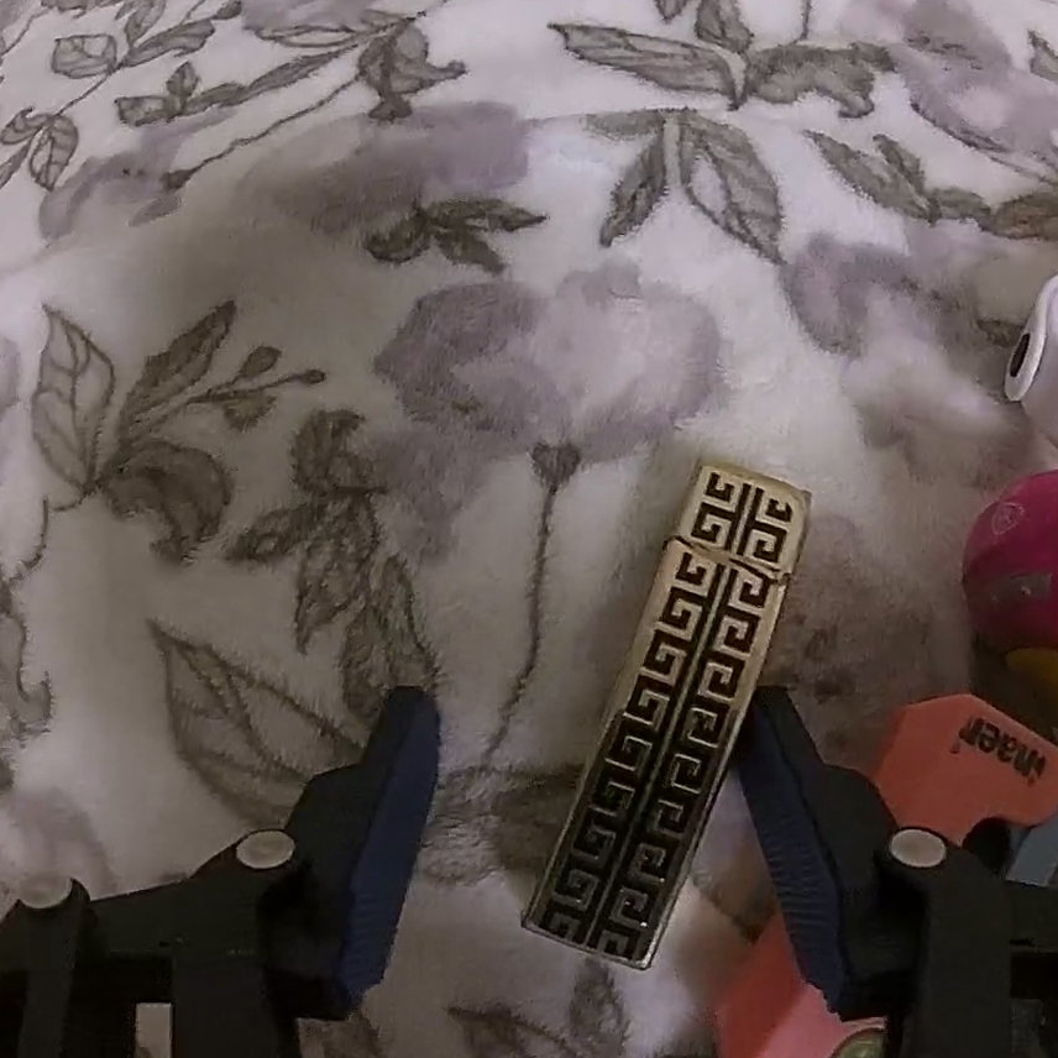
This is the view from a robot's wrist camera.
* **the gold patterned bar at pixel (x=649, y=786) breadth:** 2 centimeters
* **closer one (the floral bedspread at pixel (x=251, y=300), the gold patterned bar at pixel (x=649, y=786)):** the gold patterned bar
